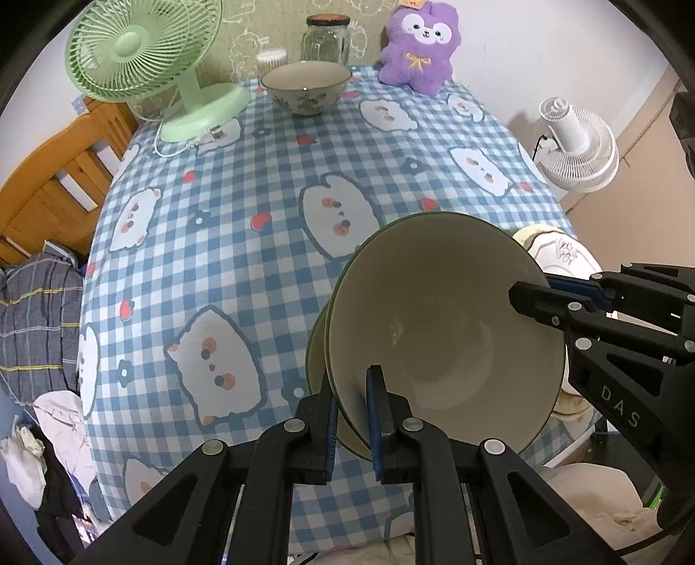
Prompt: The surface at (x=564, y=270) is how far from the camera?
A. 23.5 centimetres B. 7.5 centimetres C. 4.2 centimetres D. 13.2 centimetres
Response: A

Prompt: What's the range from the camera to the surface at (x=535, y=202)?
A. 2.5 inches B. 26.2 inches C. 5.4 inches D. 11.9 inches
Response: D

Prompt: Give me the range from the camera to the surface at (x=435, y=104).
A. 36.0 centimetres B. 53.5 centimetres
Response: A

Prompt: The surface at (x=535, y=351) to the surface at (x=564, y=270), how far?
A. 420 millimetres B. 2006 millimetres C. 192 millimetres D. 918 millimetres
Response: C

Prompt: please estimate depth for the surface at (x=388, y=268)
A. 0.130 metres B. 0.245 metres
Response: A

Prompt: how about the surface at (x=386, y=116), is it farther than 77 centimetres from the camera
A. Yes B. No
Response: B

